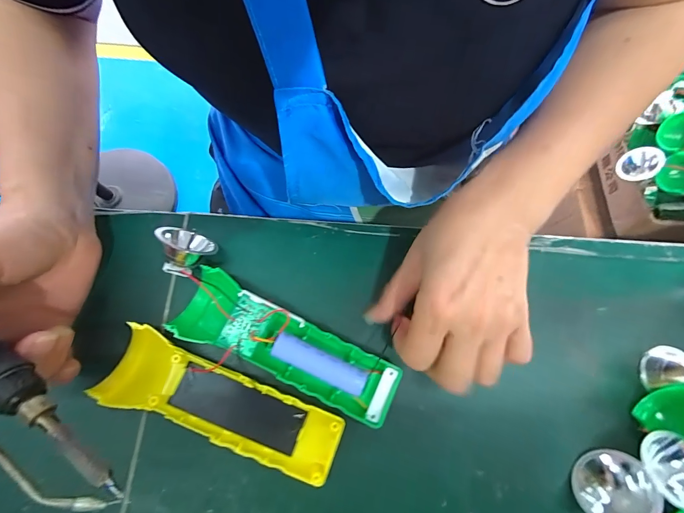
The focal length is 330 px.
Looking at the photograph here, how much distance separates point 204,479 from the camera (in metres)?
0.22

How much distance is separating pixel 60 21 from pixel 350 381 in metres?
0.34

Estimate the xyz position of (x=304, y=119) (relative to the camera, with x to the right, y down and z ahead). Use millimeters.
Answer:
(-20, -71, 169)

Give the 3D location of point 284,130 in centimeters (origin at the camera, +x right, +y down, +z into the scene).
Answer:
(-3.0, -6.6, 17.1)

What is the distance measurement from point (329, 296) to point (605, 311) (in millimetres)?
224

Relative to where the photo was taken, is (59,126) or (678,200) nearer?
(59,126)

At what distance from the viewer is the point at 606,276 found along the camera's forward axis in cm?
27.2

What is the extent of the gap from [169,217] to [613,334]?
14.54 inches

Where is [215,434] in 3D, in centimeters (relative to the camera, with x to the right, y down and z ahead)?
(-8.1, 11.4, 20.9)

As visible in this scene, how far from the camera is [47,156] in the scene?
0.22 metres

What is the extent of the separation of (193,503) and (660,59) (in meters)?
0.42

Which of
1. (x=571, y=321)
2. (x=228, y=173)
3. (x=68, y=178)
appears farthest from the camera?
(x=228, y=173)

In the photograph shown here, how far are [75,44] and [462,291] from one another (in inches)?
13.61

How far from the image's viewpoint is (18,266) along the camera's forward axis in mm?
183

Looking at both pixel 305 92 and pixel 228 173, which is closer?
pixel 305 92

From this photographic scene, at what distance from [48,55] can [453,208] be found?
315 mm

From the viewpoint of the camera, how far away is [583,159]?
213 mm

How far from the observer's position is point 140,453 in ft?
0.73

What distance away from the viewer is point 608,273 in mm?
273

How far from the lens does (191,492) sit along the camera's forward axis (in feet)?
0.71

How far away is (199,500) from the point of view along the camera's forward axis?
21.5 cm

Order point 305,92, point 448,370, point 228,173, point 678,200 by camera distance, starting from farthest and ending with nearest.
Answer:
point 678,200 > point 228,173 > point 448,370 > point 305,92

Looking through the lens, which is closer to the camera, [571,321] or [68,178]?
[68,178]
